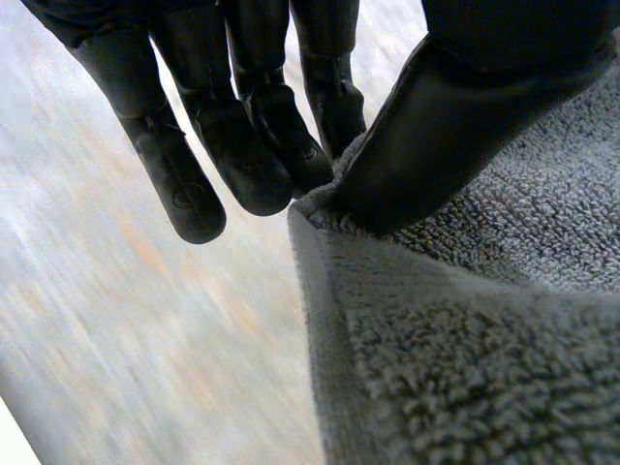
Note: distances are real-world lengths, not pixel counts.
The estimated distance from the point at (391, 81) to the point at (46, 410) is 0.653 metres.
In this image, the depth of the point at (94, 273) is roughly 0.494 metres.
In camera coordinates, the point at (391, 81) has a depth of 0.608 metres.
Out of the point at (82, 428) and the point at (28, 54), closest to the camera is the point at (82, 428).
The distance between the lens and the point at (286, 339) is 0.473 metres.
The direct distance between the point at (82, 428) and the point at (28, 54) works out to 0.573 metres.
The camera sees the point at (127, 176) at a depth of 0.540 metres.
